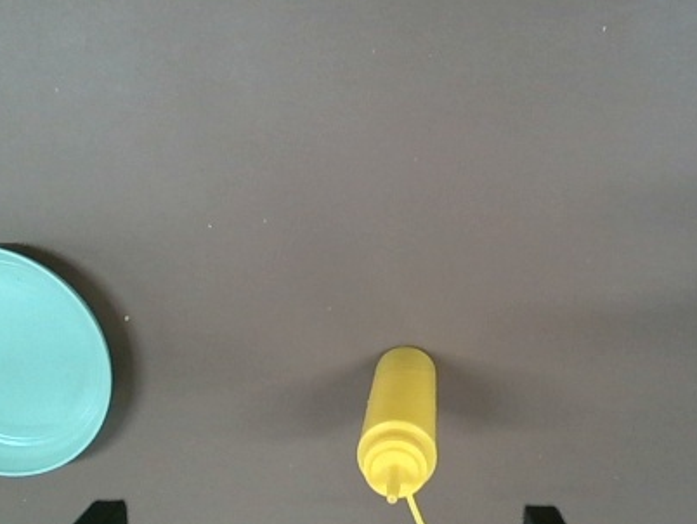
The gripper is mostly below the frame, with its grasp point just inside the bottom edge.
How far does the TCP still need to travel forward to reach the level of the yellow bottle? Roughly is fine.
Answer: ~235 mm.
Can you confirm the jaws are lined up with the yellow bottle to within 30 mm? Return a boolean.
Answer: False
